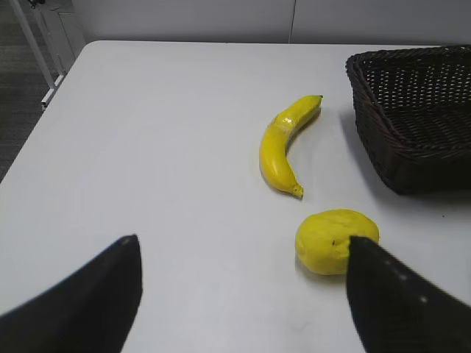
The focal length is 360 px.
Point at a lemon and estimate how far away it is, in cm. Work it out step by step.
Location: (322, 237)
Edge pixels: (304, 265), (359, 213)
Span in the image = sqrt((359 - 304)^2 + (265 - 213)^2) = 76 px
Actual span ≈ 7.6 cm
Distance from the camera = focal length * actual span / span in the image = 360 * 7.6 / 76 = 36.0 cm
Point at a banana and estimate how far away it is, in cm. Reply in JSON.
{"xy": [277, 170], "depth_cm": 44.8}
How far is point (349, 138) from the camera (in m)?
0.516
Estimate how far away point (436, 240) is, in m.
0.401
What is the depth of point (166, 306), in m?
0.360
